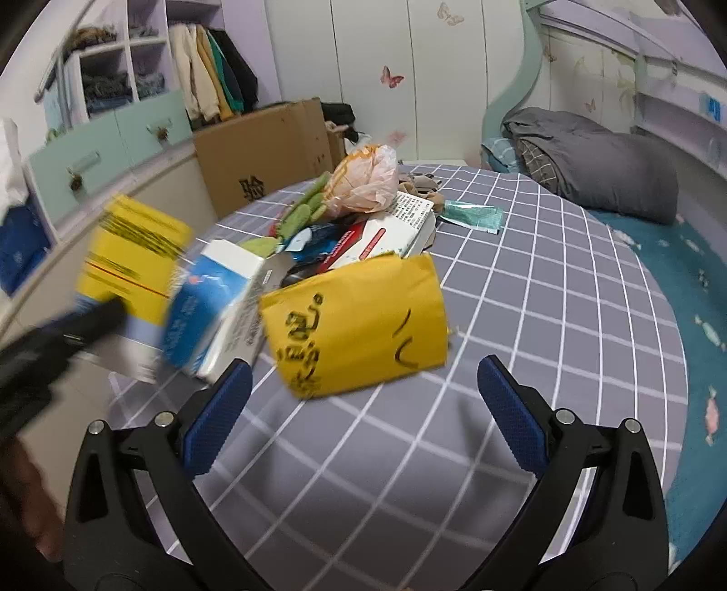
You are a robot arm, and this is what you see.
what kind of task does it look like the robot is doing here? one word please sorting
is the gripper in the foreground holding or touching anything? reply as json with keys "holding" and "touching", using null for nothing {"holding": null, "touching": null}
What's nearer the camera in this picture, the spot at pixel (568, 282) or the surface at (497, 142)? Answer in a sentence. Weighing the spot at pixel (568, 282) against the surface at (497, 142) for camera distance, the nearer is the spot at pixel (568, 282).
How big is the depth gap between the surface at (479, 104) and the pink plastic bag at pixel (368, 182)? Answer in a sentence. The difference in camera distance, the surface at (479, 104) minus the pink plastic bag at pixel (368, 182), is 1016 mm.
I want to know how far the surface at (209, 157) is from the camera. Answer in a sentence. In camera coordinates, the surface at (209, 157) has a depth of 880 mm.
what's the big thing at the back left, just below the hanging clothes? it's a brown cardboard box.
